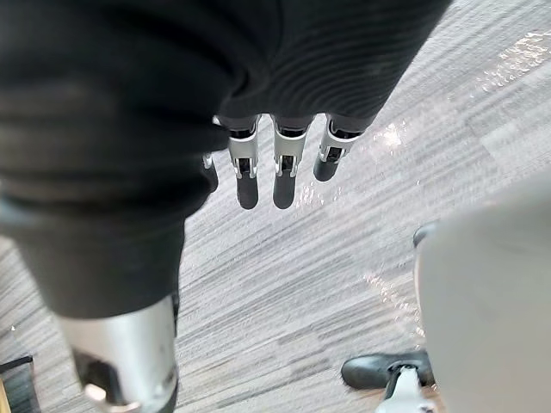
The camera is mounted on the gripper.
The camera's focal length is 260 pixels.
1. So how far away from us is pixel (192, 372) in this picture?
Estimated at 67.8 cm.
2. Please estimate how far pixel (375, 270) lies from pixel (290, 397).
About 34.0 cm.
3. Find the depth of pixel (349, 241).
Around 53.5 cm.
